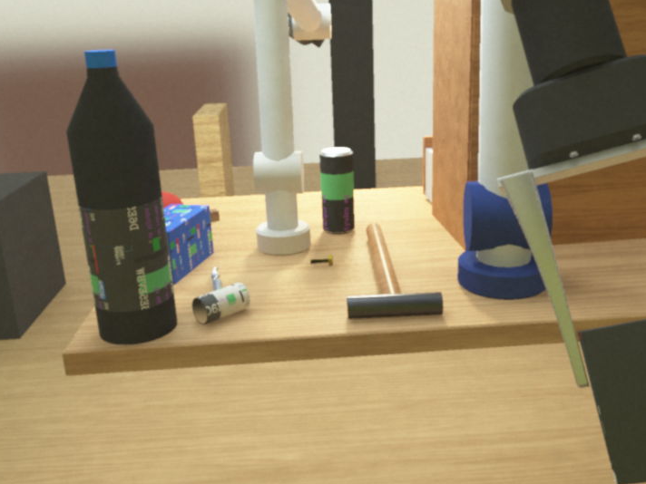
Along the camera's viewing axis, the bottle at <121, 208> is 68.9 cm out.
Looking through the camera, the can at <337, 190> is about 104.8 cm away.
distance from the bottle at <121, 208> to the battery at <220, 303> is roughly 16.3 cm
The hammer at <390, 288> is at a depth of 78.9 cm.
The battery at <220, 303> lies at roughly 77.4 cm from the camera.
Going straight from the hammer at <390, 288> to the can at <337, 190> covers 29.8 cm.
